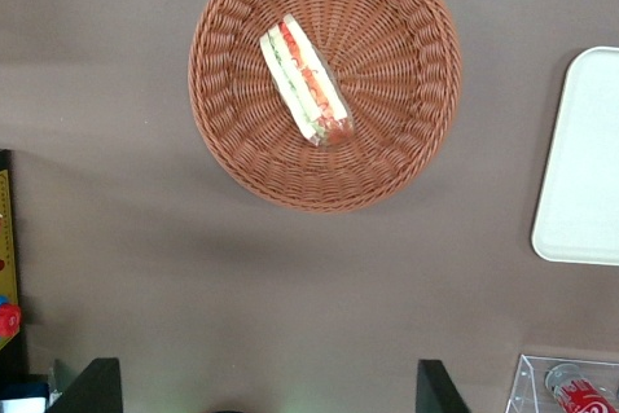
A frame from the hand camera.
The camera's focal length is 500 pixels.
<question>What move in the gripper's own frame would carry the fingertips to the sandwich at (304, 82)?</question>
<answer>0.9 centimeters to the right, 11.7 centimeters up, 35.8 centimeters forward</answer>
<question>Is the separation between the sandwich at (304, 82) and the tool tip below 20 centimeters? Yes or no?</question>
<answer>no</answer>
